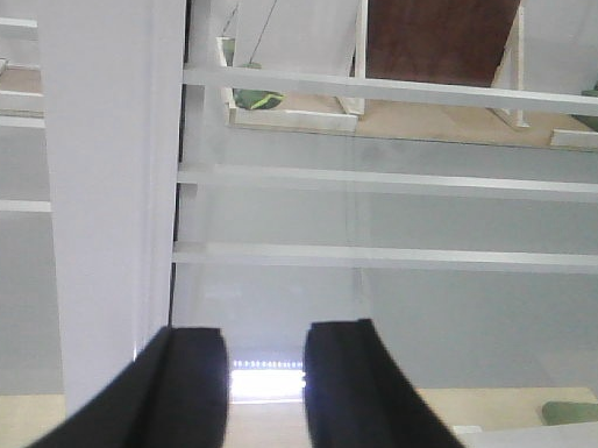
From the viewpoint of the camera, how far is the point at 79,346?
433mm

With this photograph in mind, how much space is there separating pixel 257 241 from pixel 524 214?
201mm

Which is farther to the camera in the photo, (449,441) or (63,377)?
(63,377)

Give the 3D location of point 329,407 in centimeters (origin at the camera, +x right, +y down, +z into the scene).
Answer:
(0.5, 2.8, 8.9)

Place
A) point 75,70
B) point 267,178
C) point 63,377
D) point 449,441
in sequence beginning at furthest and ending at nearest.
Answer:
point 63,377, point 267,178, point 75,70, point 449,441

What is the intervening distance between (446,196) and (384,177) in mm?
51

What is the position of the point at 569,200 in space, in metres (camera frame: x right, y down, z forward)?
(0.201, -0.018, 0.444)

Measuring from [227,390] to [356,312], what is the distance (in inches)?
15.67

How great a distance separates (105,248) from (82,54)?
134 millimetres

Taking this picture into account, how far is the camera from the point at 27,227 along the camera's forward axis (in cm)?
39.9

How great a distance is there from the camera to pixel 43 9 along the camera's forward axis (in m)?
0.30

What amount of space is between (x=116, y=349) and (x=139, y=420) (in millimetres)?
384

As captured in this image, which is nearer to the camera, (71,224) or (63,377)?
(71,224)

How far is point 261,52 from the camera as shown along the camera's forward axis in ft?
1.14

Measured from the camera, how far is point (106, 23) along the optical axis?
1.024 ft

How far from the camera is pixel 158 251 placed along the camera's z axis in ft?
1.30

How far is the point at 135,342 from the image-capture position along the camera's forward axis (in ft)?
1.44

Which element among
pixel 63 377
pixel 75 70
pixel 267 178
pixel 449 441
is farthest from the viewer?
pixel 63 377

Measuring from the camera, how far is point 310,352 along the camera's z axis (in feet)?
0.34

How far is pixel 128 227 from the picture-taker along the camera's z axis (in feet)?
1.26

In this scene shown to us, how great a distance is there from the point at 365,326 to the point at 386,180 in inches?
12.05

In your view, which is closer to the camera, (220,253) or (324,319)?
(220,253)

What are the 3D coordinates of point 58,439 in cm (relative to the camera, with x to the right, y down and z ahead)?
(-3.2, 2.9, 7.6)
